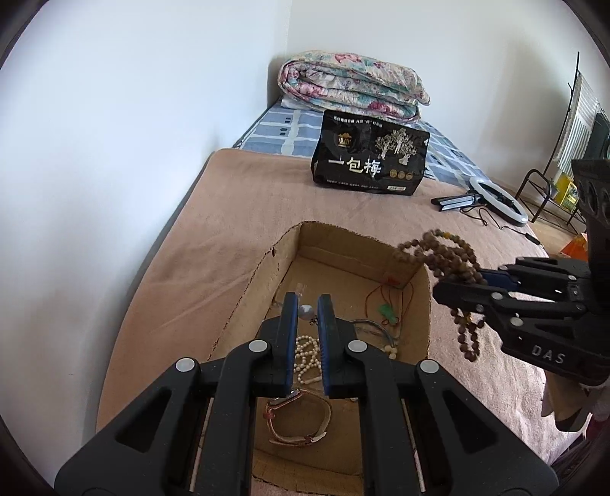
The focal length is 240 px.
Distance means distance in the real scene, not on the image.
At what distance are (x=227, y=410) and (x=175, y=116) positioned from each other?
0.409 m

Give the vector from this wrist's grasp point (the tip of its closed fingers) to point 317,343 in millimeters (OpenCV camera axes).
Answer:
(12, 75, 103)

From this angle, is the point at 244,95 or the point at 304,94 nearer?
the point at 244,95

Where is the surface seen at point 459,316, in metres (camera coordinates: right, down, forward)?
(0.108, 0.054, 0.133)

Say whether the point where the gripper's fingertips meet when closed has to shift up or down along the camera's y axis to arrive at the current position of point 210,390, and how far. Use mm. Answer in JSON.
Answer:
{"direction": "down", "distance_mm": 17}

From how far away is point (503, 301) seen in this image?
0.095m

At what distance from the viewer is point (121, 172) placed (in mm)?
213

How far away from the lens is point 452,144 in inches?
40.34

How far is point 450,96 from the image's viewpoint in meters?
1.209

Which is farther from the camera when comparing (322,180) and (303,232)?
(322,180)

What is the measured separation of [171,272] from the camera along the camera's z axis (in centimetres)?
27.2

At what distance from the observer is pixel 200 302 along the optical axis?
9.83 inches

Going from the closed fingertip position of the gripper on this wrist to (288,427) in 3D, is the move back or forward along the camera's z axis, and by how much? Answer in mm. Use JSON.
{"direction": "forward", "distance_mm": 34}

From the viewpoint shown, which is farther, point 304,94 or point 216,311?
point 304,94

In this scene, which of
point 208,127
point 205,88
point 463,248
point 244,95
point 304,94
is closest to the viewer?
point 463,248

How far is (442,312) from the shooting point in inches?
10.90

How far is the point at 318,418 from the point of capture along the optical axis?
6.83 inches

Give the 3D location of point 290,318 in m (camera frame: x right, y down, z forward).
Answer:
(-0.007, 0.033, 0.096)

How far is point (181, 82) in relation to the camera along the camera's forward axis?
0.937ft

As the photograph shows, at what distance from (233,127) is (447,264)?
650 millimetres

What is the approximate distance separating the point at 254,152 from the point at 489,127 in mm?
1919

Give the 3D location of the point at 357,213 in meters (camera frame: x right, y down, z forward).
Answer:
(0.092, -0.049, 0.414)

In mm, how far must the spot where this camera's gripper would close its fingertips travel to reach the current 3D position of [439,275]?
95

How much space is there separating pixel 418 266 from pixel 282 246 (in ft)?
0.536

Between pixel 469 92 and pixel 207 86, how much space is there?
1772mm

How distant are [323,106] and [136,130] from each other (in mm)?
937

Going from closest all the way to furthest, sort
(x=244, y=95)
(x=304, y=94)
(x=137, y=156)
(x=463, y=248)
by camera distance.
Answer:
(x=463, y=248) → (x=137, y=156) → (x=244, y=95) → (x=304, y=94)
